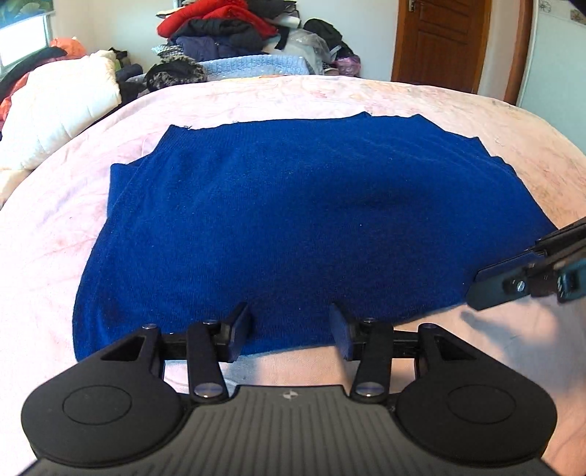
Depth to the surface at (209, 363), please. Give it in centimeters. Roughly 7.1 centimeters.
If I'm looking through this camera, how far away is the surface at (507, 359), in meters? Close to 0.127 meters.
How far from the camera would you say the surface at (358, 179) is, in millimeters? It's roughly 214 millimeters from the lens.
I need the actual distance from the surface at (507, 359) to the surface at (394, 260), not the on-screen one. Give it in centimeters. Just about 11.0 centimeters.
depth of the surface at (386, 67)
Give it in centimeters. It's roughly 186.0 centimeters from the lens.
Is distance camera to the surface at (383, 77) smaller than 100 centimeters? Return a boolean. false
